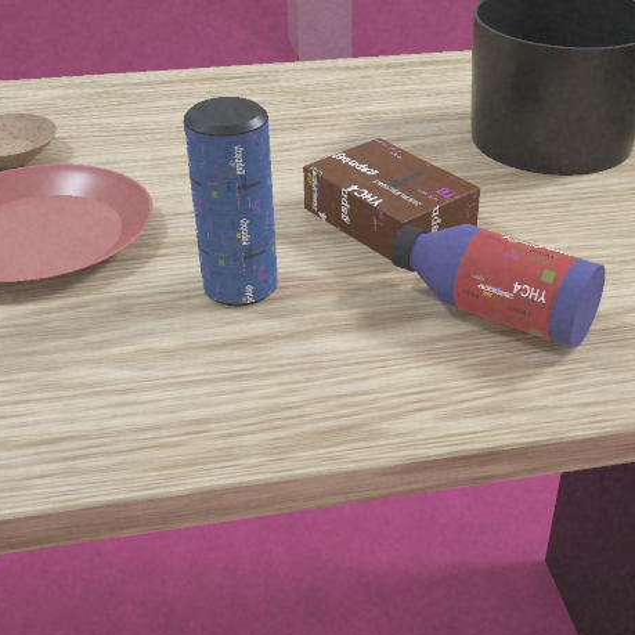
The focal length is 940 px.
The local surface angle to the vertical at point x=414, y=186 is 90 degrees.
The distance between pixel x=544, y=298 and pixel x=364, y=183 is 192 mm.
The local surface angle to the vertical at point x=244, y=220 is 0 degrees.
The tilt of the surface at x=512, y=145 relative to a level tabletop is 86 degrees.
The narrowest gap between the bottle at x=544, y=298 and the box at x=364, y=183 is 6 mm.
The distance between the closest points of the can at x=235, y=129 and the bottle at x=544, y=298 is 80 mm.
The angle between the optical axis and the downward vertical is 54 degrees.
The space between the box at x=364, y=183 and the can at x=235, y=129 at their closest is 78 mm.
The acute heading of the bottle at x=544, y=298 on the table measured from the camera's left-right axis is 34 degrees.
